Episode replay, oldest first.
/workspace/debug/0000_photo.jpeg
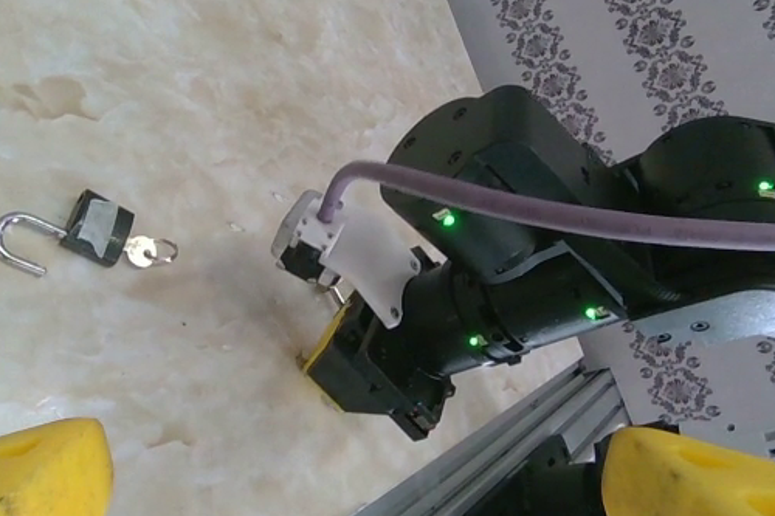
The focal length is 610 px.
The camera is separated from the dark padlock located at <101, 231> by 0.309m.
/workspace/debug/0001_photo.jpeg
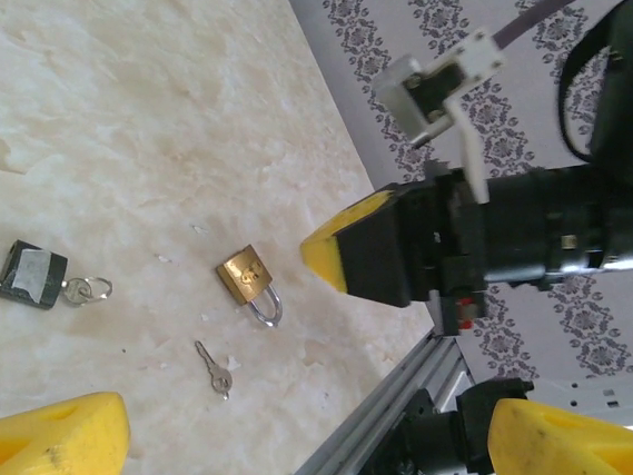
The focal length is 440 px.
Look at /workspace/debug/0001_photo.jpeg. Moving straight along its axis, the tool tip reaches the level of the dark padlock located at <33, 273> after 0.140m.
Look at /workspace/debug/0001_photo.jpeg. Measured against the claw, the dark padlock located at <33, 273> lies left.
